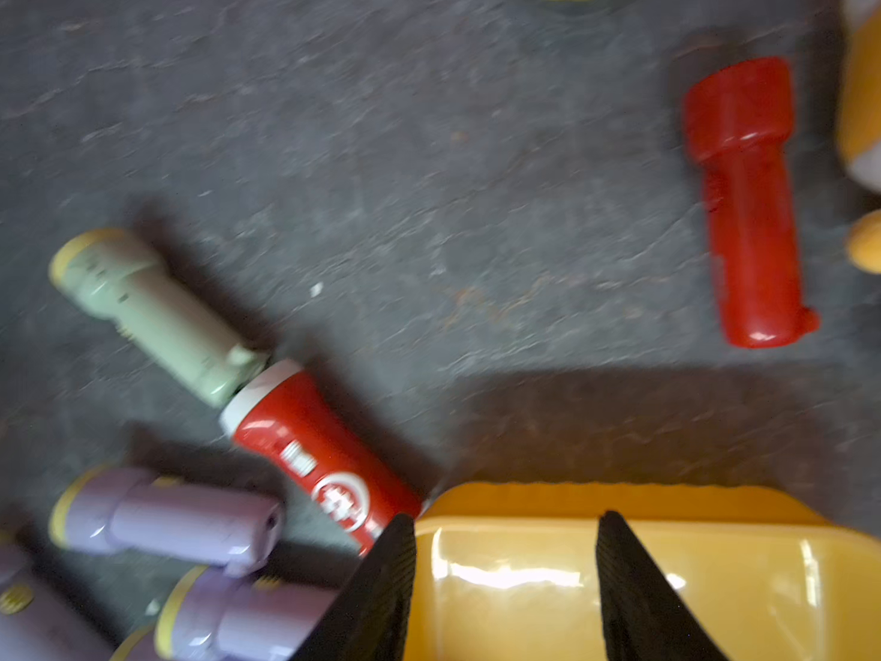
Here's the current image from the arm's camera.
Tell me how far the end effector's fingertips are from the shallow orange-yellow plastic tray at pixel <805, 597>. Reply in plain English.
approx 0.221 m
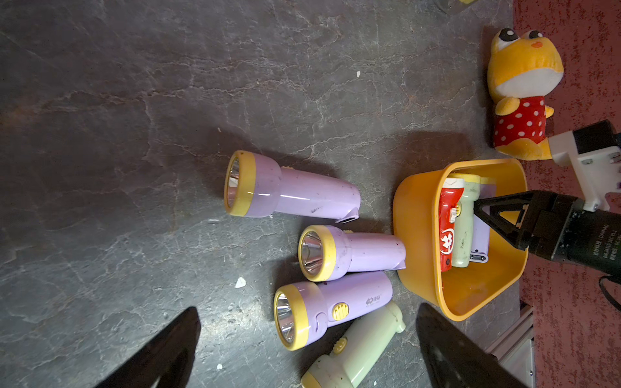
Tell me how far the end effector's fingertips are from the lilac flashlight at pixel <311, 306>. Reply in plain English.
approx 0.085 m
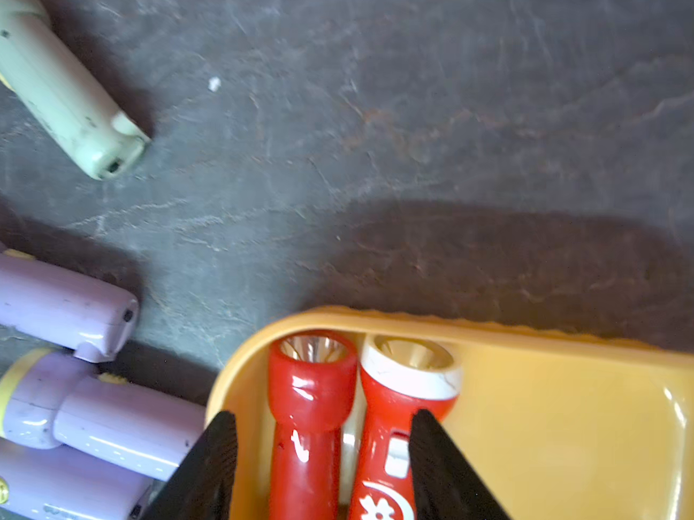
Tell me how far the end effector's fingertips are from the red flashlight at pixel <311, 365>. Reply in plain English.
approx 0.069 m
